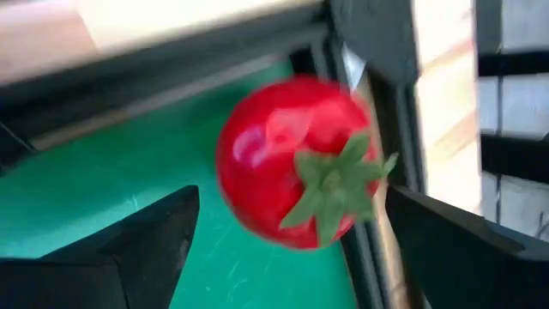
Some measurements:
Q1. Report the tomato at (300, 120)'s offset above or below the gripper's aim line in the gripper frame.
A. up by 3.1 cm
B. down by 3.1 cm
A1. A

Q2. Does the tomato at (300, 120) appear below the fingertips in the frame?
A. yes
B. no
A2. B

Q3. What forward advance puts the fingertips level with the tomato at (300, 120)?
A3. 0.6 cm.

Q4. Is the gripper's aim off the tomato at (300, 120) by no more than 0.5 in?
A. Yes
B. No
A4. B

